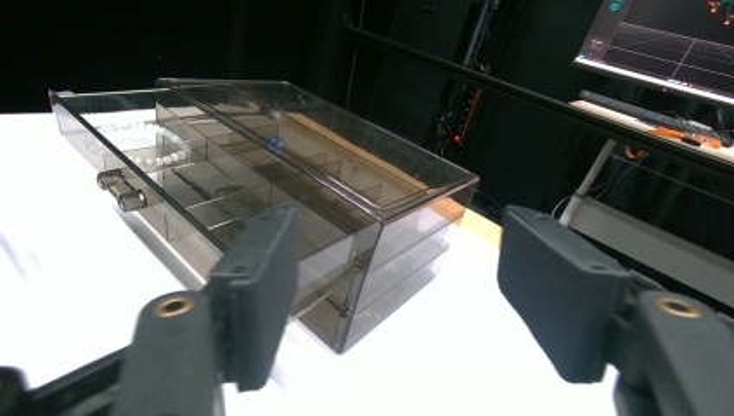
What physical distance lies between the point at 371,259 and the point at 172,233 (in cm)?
10.2

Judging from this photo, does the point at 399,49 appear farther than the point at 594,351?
Yes

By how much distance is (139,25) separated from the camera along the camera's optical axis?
1.03 metres

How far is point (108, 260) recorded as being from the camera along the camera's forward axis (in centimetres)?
26.1

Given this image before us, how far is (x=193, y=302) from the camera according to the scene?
63 millimetres

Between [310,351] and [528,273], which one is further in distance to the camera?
[310,351]

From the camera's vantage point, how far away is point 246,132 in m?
0.25

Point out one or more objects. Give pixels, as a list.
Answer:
- clear drawer box (286, 200)

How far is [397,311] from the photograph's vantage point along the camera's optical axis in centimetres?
29.2

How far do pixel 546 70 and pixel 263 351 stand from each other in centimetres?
190.8

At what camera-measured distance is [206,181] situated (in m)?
0.29

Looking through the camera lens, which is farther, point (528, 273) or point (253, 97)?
point (253, 97)

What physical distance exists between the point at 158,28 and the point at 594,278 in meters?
1.29

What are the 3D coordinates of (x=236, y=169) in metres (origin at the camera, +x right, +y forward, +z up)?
(-0.090, 0.261, 0.027)

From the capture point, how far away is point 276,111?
38.2 centimetres

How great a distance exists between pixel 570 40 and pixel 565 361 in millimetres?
1858

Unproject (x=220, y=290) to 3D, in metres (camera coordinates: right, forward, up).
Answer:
(-0.025, 0.065, -0.014)

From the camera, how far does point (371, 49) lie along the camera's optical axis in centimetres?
136.6
